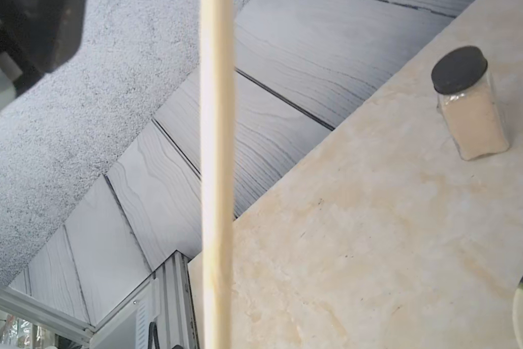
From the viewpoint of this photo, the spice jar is 31.2 cm away.
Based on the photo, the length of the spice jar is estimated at 10.7 cm.
